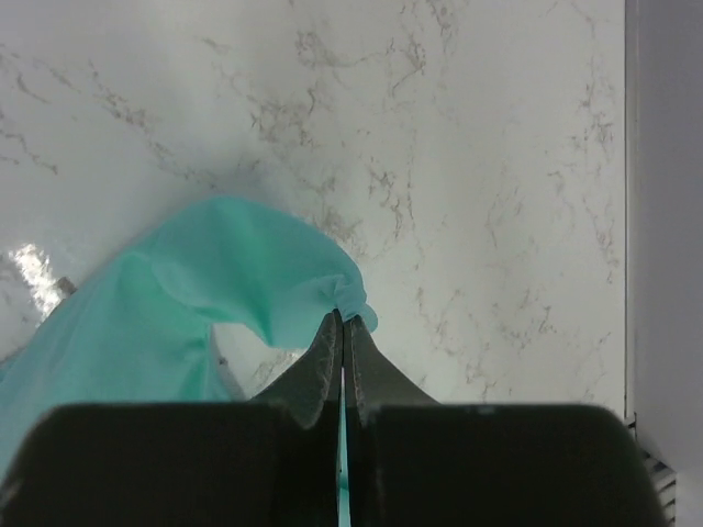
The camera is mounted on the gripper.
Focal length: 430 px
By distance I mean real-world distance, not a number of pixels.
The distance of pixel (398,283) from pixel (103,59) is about 21.3 centimetres.
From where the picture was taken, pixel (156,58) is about 21.7 centimetres away.
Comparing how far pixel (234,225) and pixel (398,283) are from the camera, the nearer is pixel (234,225).
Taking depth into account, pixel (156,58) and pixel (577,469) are 25.0 centimetres apart.
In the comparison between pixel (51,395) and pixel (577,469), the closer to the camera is pixel (577,469).
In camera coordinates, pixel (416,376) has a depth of 32.5 centimetres.
